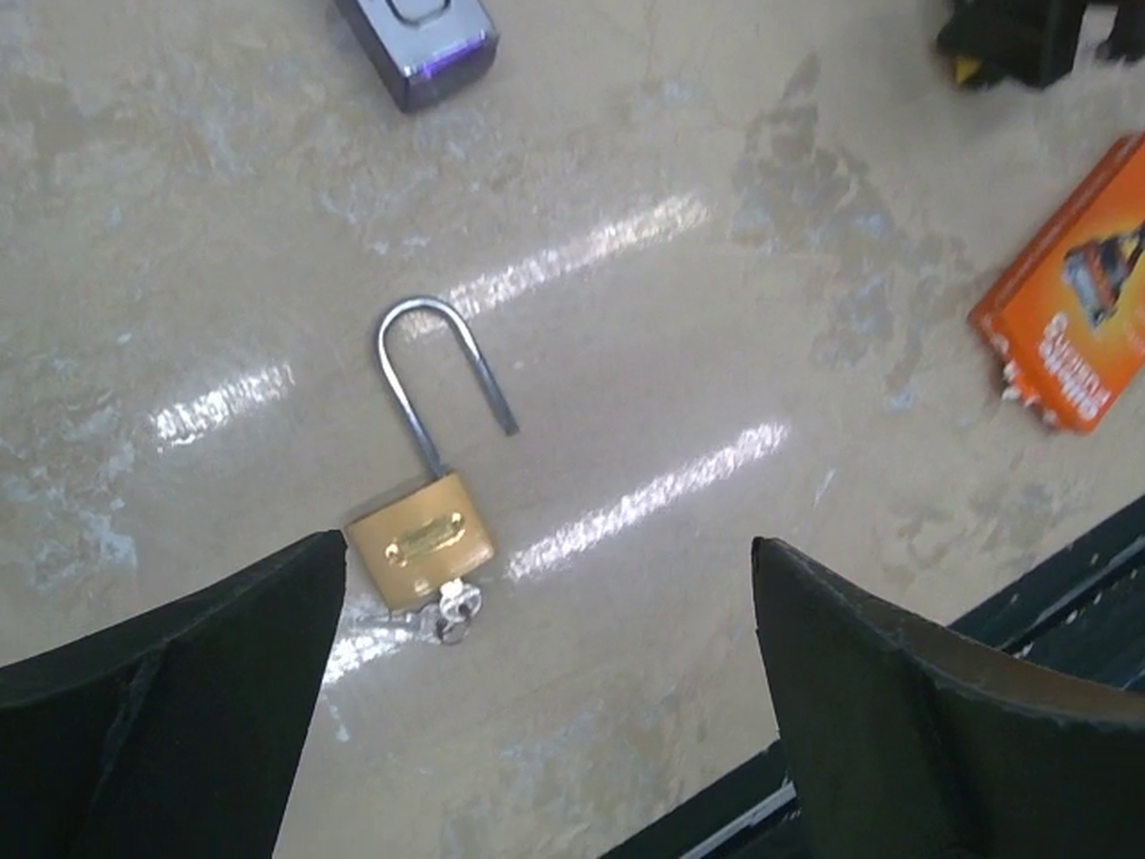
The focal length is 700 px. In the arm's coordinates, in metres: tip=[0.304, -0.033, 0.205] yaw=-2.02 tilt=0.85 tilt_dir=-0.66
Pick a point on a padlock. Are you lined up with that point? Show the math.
Padlock: pixel (423, 541)
Going straight down, the gripper lands at: (466, 480)
Error right in the image: about -0.021 m
Error up in the image: about -0.027 m
Image right, in the arm's axes = (cos(yaw), sin(yaw)) = (cos(-2.02), sin(-2.02)) = (-0.434, -0.901)
Image up, in the arm's axes = (-sin(yaw), cos(yaw)) = (0.901, -0.434)
Move = error right * image right + error up * image up = -0.021 * (-0.434, -0.901) + (-0.027) * (0.901, -0.434) = (-0.015, 0.031) m
Target = tip + move = (0.304, -0.033) + (-0.015, 0.031) = (0.289, -0.002) m
Distance to move = sqrt((-0.015)^2 + 0.031^2) = 0.034 m
Lined up (within 0.02 m)? 0.034 >= 0.02, so no
